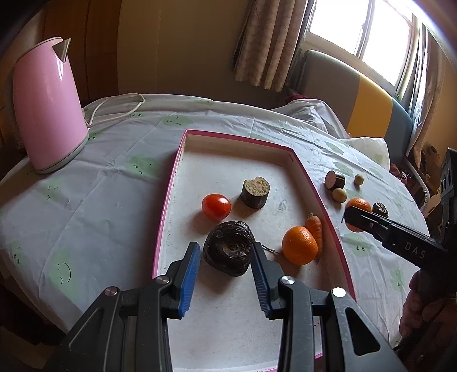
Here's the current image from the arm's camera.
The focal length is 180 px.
In a horizontally flipped copy of this photo, which side of the dark round fruit near (229,252) would the carrot be on: right or left?
left
Which direction should the carrot be nudged, left or right, to bring it sideways toward the tomato near (216,207) in the picture?
left
To crop the dark cut chunk out of the photo while keeping the dark round fruit near (229,252), which edge should you trim from: top or bottom?
top
